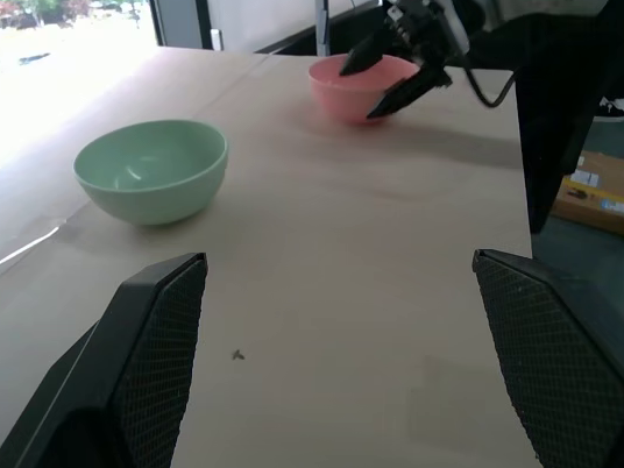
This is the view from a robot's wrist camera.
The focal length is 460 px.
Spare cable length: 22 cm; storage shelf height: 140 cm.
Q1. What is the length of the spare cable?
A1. 22 cm

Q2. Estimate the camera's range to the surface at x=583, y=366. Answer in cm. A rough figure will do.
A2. 7

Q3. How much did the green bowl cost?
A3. Can't tell from the photo

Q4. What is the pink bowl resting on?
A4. The table

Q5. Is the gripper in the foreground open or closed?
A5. Open

